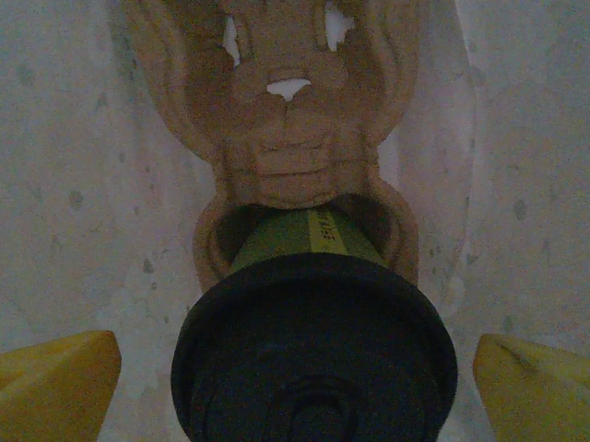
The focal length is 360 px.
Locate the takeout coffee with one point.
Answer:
[314, 341]

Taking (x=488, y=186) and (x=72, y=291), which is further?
(x=72, y=291)

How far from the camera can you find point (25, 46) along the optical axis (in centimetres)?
17.8

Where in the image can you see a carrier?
(286,120)

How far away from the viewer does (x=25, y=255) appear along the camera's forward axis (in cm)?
22.2

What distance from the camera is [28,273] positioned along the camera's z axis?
0.227 m

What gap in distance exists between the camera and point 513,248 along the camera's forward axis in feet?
0.717

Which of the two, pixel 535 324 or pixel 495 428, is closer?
pixel 495 428

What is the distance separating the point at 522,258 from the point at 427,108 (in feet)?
0.372

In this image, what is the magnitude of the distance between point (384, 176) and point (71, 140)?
6.81 inches

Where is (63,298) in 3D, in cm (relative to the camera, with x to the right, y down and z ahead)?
(-15.0, 5.1, 23.4)

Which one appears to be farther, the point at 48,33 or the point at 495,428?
the point at 48,33

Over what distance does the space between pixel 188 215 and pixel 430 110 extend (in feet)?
0.479

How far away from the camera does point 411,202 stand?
208 mm

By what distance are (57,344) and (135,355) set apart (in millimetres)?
190

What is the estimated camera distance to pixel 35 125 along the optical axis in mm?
192

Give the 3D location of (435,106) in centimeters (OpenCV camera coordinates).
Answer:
(7.4, -6.0, 18.8)

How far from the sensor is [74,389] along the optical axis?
0.077 m

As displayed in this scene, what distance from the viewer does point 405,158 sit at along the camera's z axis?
19.8 centimetres
